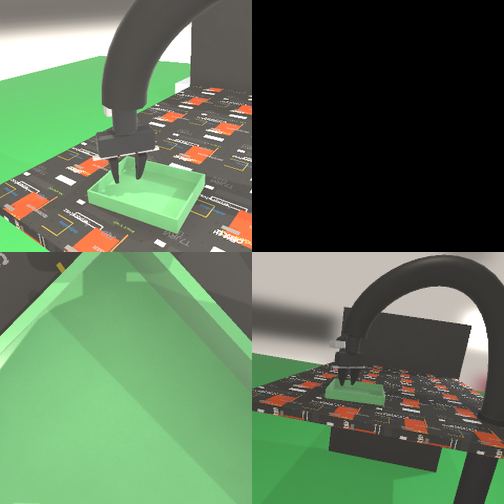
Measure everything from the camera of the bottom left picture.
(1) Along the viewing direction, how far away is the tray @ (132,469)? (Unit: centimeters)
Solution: 15 cm.
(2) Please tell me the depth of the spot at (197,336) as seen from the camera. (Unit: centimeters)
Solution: Approximately 15 cm.
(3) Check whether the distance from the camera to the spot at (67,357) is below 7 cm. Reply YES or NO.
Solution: NO
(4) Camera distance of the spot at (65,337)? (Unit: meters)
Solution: Looks like 0.14 m.
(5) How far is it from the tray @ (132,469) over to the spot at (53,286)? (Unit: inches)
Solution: Somewhere around 3 in.
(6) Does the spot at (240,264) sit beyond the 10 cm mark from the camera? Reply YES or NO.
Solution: YES
